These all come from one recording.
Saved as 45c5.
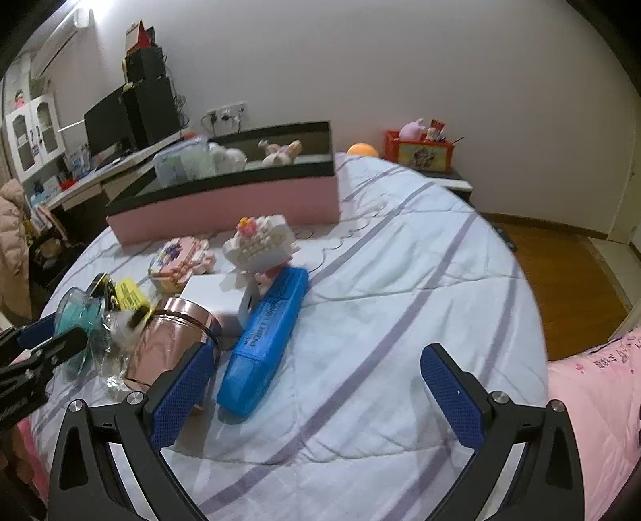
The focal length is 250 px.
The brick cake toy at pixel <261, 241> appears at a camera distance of 14.3 cm.
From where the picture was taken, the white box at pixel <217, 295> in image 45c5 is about 14.4 cm away.
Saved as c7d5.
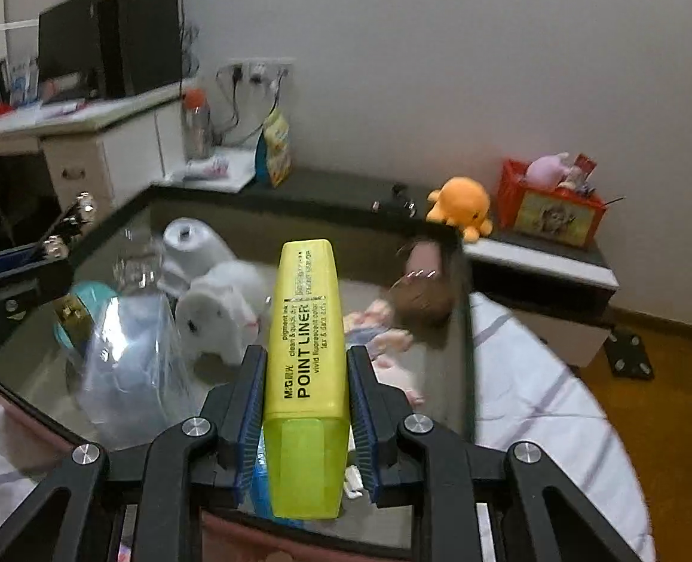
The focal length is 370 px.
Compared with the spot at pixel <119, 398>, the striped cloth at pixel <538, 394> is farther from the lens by 10.9 cm.
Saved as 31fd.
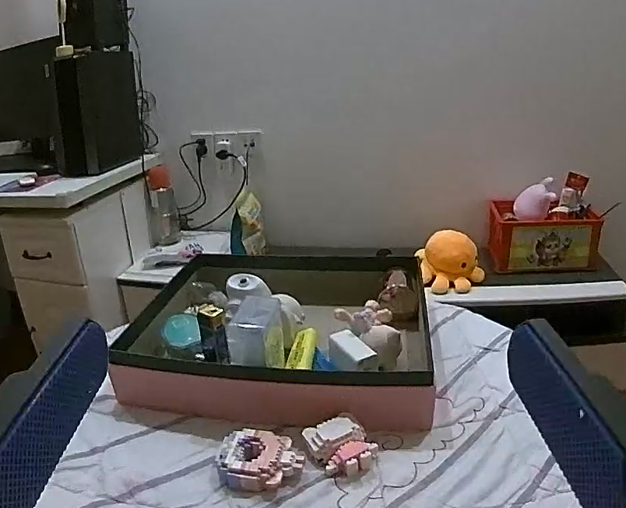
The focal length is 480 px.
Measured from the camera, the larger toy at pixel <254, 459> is 33.0 cm away.
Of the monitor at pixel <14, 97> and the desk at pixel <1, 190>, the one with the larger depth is the monitor.
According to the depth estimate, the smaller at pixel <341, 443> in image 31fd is 33.9 cm from the camera.
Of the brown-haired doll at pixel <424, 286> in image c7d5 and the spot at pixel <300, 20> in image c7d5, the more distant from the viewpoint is the spot at pixel <300, 20> in image c7d5.
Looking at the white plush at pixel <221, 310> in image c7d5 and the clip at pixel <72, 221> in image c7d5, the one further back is the white plush.
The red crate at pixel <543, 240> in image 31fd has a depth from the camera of 125.7 cm.
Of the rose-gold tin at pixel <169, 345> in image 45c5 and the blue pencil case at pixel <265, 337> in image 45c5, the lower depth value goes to the rose-gold tin.
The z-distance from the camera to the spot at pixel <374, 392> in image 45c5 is 10.8 cm.
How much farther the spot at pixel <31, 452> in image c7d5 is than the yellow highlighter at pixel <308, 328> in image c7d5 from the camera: 2.6 cm.
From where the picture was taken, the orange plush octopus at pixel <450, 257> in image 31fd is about 123.5 cm away.
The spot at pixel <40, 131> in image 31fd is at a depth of 146.3 cm.
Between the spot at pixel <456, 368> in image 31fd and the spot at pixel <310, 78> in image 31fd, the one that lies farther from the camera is the spot at pixel <310, 78> in image 31fd.
